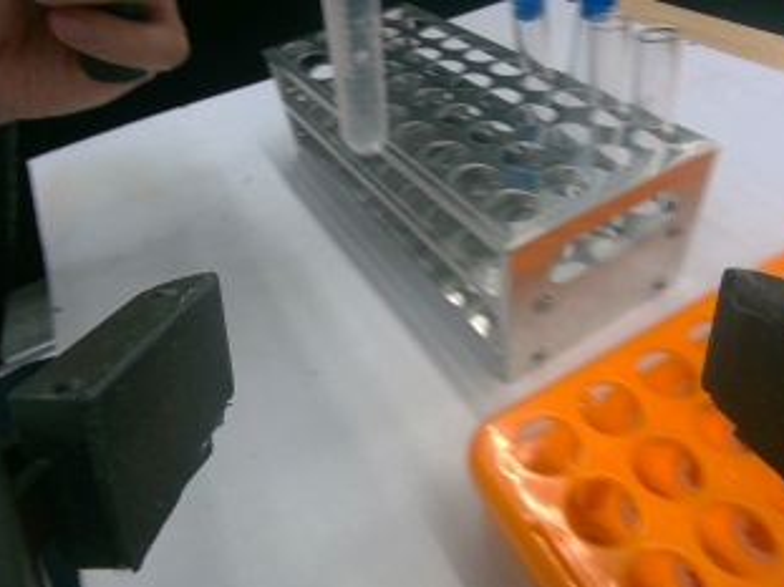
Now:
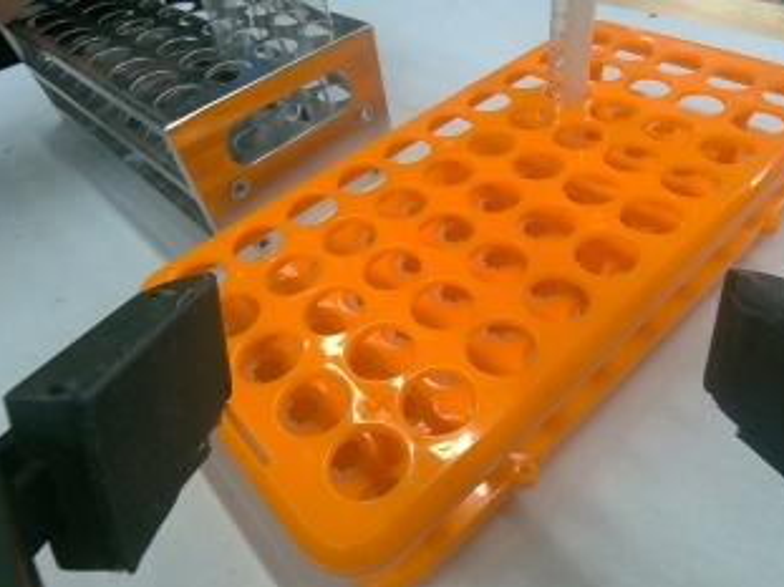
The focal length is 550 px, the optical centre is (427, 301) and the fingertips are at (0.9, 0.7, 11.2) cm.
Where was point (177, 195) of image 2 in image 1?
[469, 305]
